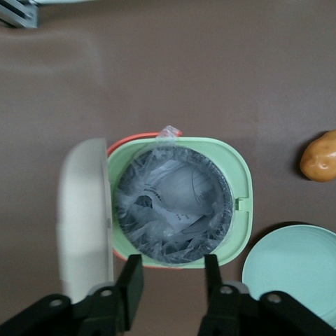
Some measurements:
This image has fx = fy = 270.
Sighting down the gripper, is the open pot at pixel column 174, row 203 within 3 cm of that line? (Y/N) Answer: Y
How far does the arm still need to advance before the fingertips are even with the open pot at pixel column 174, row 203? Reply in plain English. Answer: About 15.5 cm along the axis.
